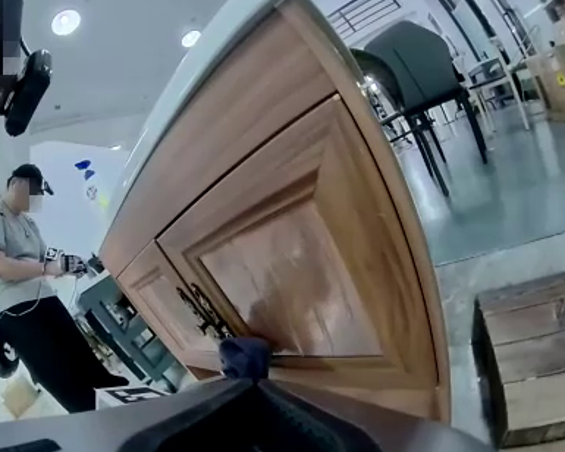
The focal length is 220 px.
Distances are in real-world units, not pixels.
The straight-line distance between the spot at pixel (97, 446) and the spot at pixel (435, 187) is 134 cm.
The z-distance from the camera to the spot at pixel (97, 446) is 3 cm.
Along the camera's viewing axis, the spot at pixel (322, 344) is 23 cm out.
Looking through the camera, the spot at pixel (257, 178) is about 18 cm away.
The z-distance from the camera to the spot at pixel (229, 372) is 23 cm.
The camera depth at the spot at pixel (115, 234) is 33 cm.
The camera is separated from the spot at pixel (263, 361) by 24 cm.
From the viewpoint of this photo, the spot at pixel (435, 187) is 105 cm away.
